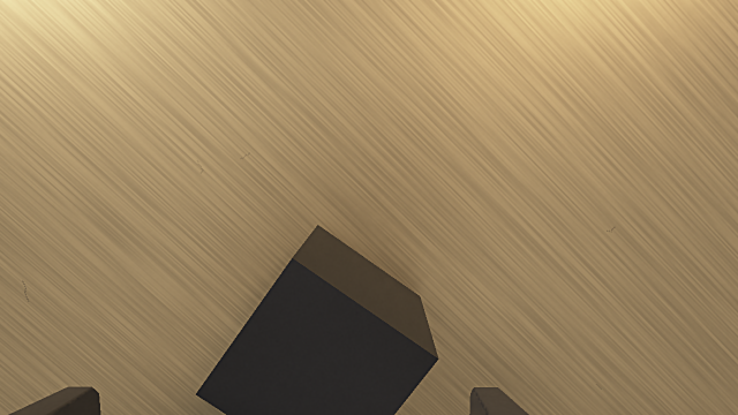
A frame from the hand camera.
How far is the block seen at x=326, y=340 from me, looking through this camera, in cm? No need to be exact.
8
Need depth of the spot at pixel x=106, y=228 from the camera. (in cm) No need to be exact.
11
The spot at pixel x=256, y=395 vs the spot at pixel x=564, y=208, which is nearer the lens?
spot at pixel x=256, y=395
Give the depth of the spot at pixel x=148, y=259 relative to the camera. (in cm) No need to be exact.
11
